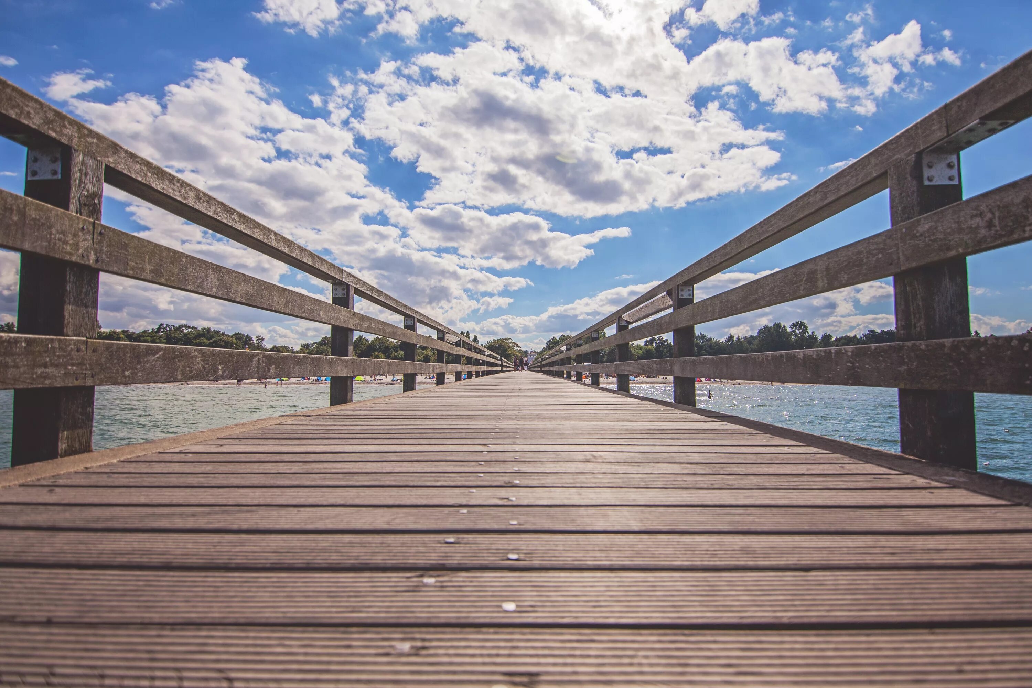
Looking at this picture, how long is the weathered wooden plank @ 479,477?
The estimated length of the weathered wooden plank @ 479,477 is 2.64 m.
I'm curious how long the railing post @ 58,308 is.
End to end, the railing post @ 58,308 spans about 0.95 m.
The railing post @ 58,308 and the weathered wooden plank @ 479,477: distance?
The segment joining the railing post @ 58,308 and the weathered wooden plank @ 479,477 has a length of 1.36 m.
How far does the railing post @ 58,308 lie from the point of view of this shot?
The railing post @ 58,308 has a depth from the camera of 1.73 m.
